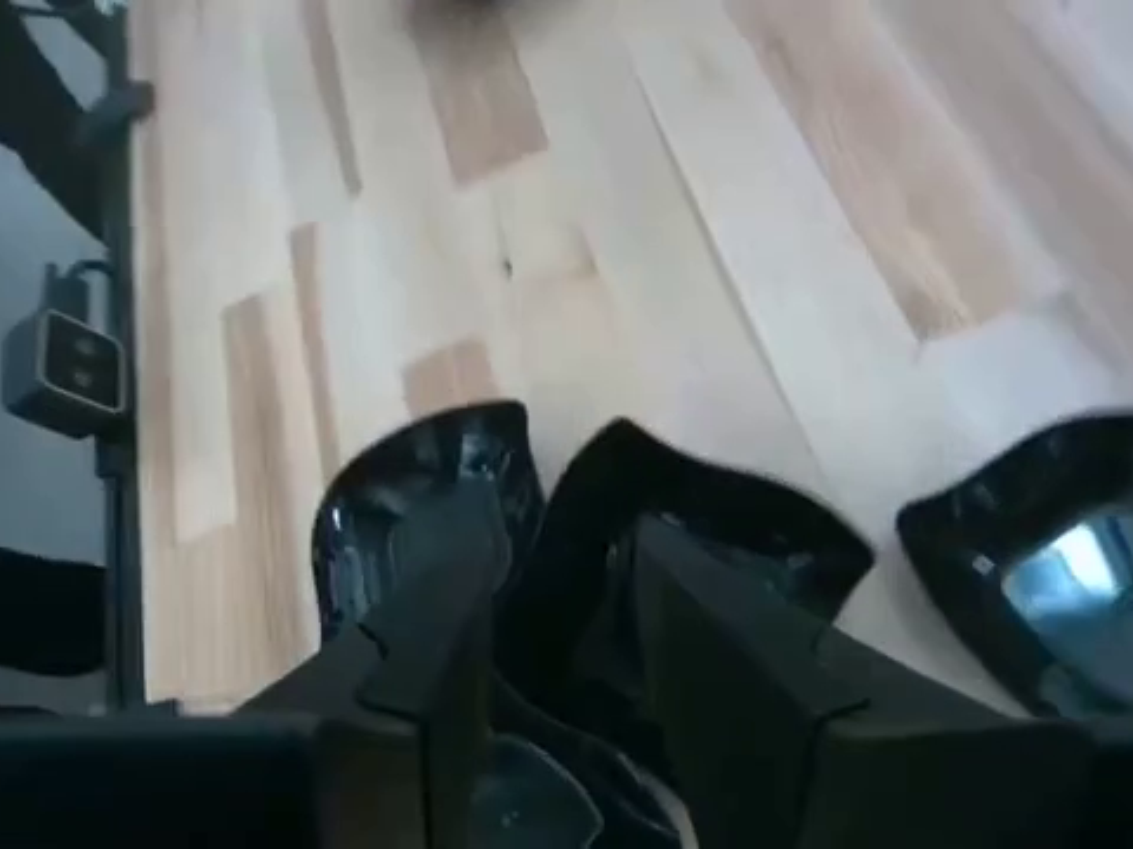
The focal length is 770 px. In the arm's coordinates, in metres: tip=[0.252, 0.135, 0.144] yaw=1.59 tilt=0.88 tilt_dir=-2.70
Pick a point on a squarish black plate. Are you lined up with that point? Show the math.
Squarish black plate: at (1075, 550)
Where the gripper would land, going straight down: (744, 668)
Gap right in the image ≈ 0.086 m
Gap up in the image ≈ 0.022 m
Image right, in the arm's axes = (cos(yaw), sin(yaw)) = (cos(1.59), sin(1.59)) = (-0.019, 1.000)
Image up, in the arm's axes = (-sin(yaw), cos(yaw)) = (-1.000, -0.019)
Move = gap right * image right + gap up * image up = 0.086 * (-0.019, 1.000) + 0.022 * (-1.000, -0.019) = (-0.024, 0.086) m
Goal = tip + move = (0.252, 0.135) + (-0.024, 0.086) = (0.228, 0.221) m
Distance to move = sqrt((-0.024)^2 + 0.086^2) = 0.089 m
Lined up (within 0.02 m)? 0.089 >= 0.02, so no
